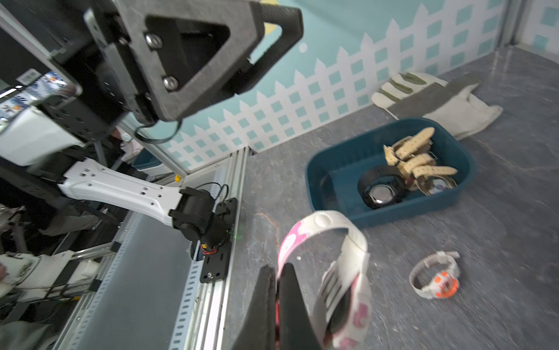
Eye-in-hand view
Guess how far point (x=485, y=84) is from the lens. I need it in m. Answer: 0.416 meters
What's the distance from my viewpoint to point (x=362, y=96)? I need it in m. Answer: 0.582 meters
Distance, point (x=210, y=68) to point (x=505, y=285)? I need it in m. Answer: 0.389 meters
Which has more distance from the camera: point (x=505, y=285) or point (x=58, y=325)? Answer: Point (x=58, y=325)
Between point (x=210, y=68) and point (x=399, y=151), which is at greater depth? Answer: Point (x=399, y=151)
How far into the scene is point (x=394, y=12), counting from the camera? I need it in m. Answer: 0.446 meters
